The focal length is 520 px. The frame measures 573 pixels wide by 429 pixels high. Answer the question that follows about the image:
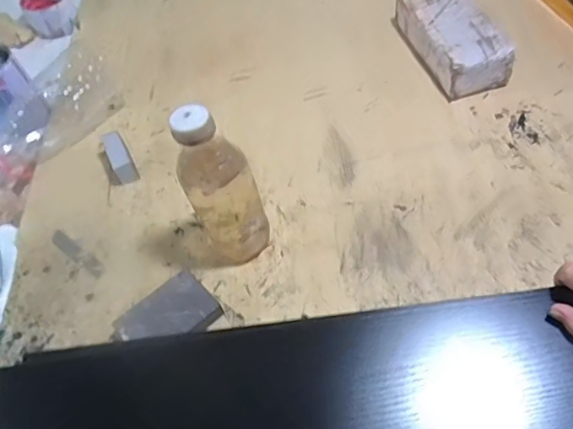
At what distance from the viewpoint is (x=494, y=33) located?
0.766 meters

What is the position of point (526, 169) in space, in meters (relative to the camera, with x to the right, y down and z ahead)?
(0.335, -0.063, 0.687)

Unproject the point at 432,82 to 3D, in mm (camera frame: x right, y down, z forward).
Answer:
(235, -213, 812)

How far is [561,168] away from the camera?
0.680 meters

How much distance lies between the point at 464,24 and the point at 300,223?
0.422m

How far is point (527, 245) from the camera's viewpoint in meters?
0.607

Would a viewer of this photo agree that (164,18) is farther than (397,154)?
Yes

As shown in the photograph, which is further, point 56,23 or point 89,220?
point 56,23

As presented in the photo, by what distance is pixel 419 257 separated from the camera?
2.043 feet

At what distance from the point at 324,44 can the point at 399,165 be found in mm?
299

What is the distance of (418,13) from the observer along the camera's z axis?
0.831m

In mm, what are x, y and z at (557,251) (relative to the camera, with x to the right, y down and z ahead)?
(337, 46, 603)

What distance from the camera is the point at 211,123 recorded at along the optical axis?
0.511 meters

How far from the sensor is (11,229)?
0.731 m

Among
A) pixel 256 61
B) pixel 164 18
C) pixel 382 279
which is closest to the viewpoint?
pixel 382 279

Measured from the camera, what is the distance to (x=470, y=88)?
2.550 feet

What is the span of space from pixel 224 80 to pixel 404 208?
39.5 cm

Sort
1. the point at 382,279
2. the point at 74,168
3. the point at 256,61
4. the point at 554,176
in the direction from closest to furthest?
1. the point at 382,279
2. the point at 554,176
3. the point at 74,168
4. the point at 256,61

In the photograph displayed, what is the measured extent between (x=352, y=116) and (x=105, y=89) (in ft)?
1.313

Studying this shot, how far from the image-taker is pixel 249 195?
589 mm

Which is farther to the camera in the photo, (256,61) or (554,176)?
(256,61)

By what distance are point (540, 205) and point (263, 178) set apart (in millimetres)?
377

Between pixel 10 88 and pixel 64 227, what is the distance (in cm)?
23.1
